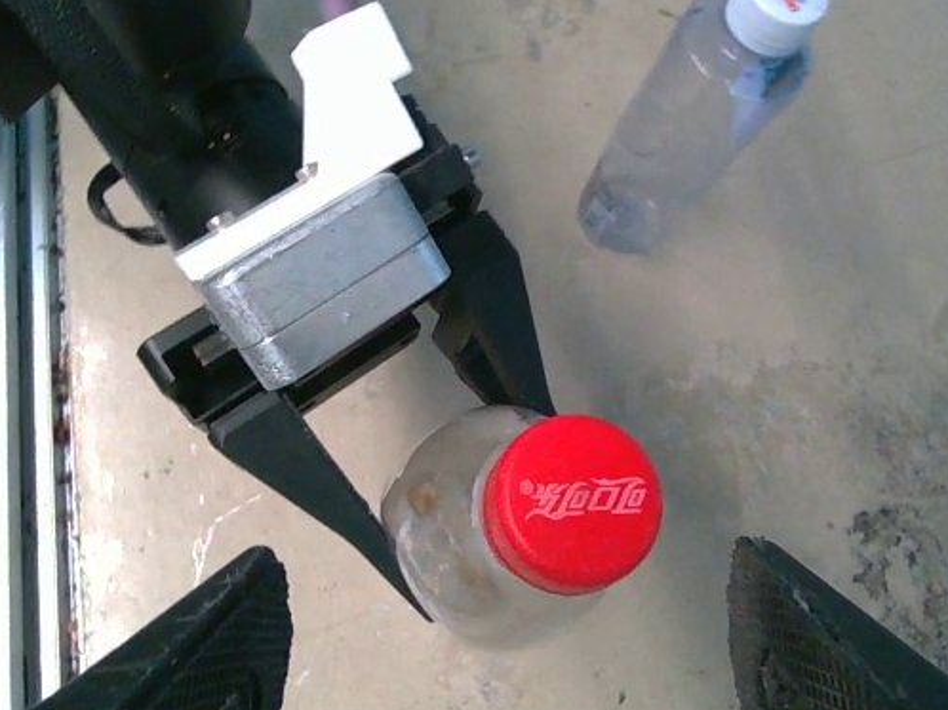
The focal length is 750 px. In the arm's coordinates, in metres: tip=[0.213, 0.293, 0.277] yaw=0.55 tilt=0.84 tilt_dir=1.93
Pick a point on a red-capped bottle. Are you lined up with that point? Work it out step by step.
Red-capped bottle: pixel (433, 541)
Going straight down, the gripper lands at: (438, 584)
Error right in the picture ≈ -0.002 m
Error up in the picture ≈ 0.010 m
Picture right, in the arm's axes = (cos(yaw), sin(yaw)) = (cos(0.55), sin(0.55)) = (0.853, 0.523)
Picture up, in the arm's axes = (-sin(yaw), cos(yaw)) = (-0.523, 0.853)
Move = error right × picture right + error up × picture up = -0.002 × (0.853, 0.523) + 0.010 × (-0.523, 0.853) = (-0.007, 0.007) m
New position = tip + move = (0.213, 0.293) + (-0.007, 0.007) = (0.206, 0.300) m
Distance to move = √((-0.007)² + 0.007²) = 0.010 m
Lined up (within 0.02 m)? 0.010 < 0.02, so yes
